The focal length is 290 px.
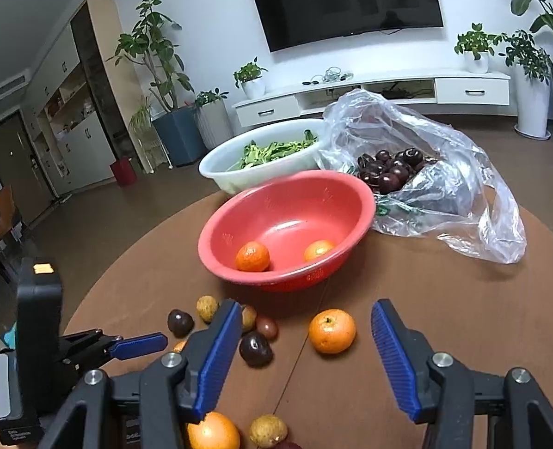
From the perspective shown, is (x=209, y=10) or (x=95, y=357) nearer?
(x=95, y=357)

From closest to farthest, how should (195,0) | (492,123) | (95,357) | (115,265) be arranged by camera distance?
(95,357)
(115,265)
(492,123)
(195,0)

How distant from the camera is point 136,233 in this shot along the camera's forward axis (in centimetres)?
180.9

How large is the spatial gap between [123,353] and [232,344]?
181 mm

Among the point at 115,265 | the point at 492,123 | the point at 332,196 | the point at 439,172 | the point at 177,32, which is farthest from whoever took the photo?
the point at 177,32

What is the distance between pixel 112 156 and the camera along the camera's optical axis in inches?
120.61

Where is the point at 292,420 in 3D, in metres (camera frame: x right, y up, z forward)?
(0.008, -0.145, 0.173)

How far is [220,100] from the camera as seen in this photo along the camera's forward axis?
2221 millimetres

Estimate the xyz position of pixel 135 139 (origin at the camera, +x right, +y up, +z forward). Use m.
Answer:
(-1.555, 0.921, 2.724)

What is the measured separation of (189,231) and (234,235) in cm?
14.8

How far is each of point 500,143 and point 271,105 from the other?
1.647 meters

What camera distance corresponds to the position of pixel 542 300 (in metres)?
0.164

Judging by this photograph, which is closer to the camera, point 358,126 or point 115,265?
point 358,126

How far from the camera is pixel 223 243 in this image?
0.327 m

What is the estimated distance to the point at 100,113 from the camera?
8.996ft

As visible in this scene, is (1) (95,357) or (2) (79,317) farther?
(2) (79,317)

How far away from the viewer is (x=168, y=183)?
2.408 m

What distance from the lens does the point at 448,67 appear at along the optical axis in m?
1.552

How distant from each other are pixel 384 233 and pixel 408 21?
2.007 meters

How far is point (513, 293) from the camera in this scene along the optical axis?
0.186 meters

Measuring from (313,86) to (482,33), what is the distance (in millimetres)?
1273

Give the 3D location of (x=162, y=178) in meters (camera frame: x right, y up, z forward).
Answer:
(-1.125, 0.451, 2.605)

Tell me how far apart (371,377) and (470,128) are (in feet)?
6.807
